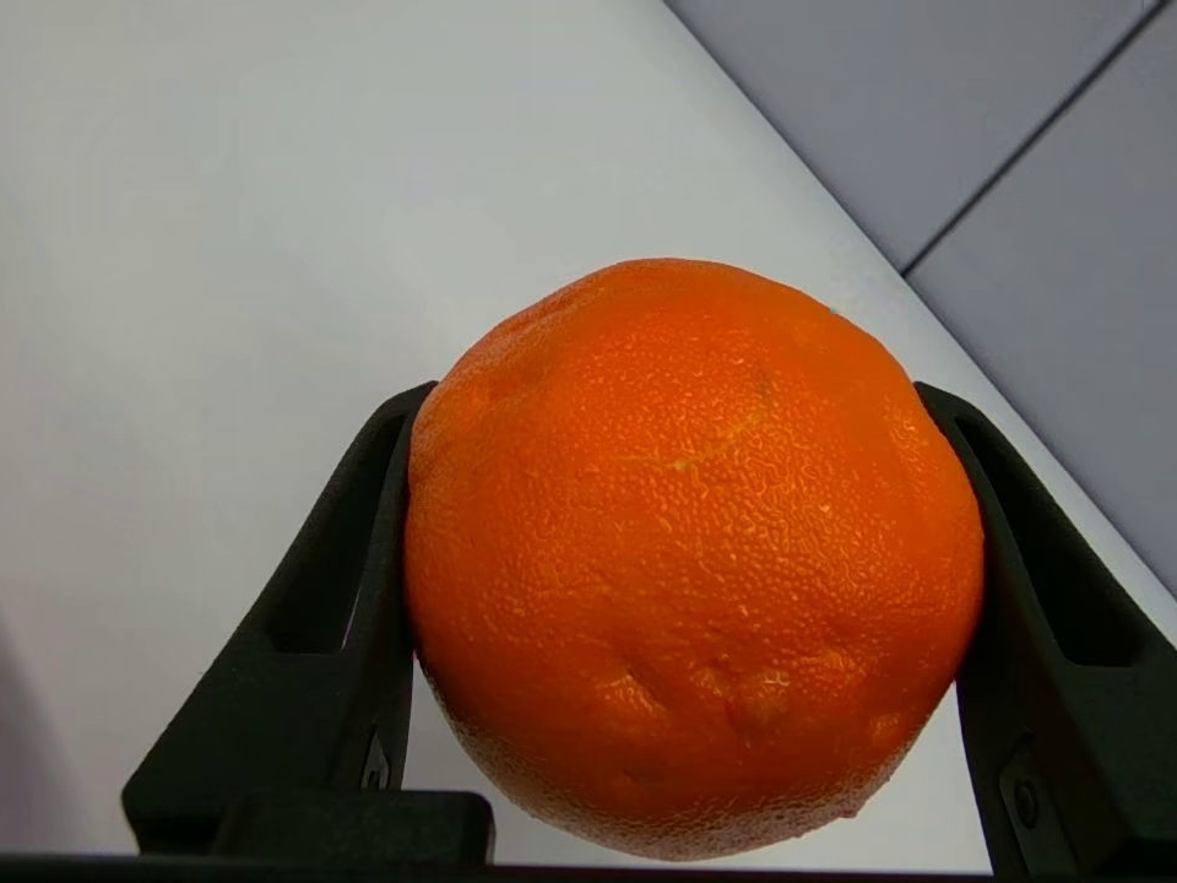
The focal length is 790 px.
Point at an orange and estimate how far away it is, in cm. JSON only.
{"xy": [695, 525], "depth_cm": 7.4}
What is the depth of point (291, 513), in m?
0.20
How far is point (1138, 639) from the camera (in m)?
0.08
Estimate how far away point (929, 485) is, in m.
0.09
